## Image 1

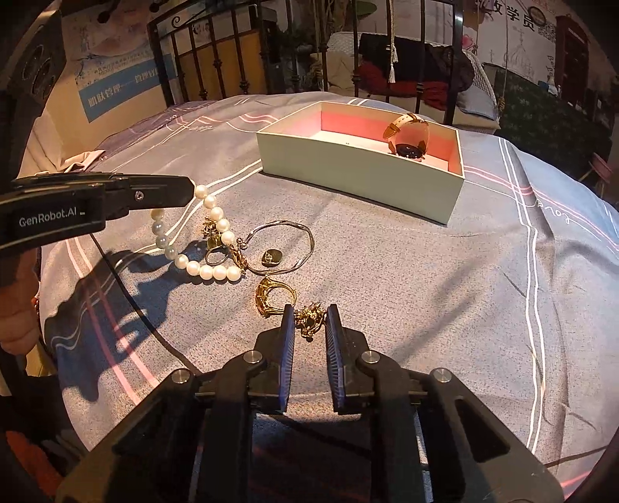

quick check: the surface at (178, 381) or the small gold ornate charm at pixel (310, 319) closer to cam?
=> surface at (178, 381)
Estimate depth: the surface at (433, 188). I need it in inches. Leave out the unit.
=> 7
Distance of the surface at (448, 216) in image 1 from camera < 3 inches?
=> Nope.
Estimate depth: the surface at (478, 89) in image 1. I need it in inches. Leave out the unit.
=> 37
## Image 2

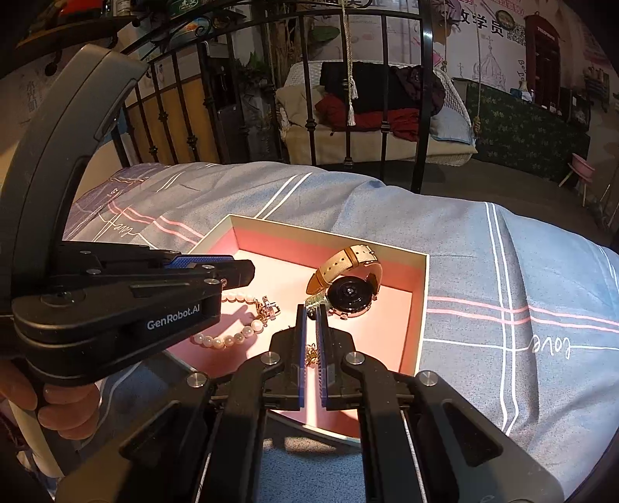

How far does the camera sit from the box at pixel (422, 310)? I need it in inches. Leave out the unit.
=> 6
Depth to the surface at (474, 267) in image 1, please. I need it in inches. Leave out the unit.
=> 5
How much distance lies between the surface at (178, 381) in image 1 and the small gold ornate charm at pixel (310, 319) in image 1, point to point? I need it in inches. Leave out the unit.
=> 3
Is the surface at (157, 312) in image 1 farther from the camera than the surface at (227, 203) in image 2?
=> Nope.
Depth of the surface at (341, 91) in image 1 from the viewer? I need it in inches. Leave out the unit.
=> 44
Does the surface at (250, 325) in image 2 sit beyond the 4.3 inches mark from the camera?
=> Yep.
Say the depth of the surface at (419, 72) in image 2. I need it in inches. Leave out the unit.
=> 43
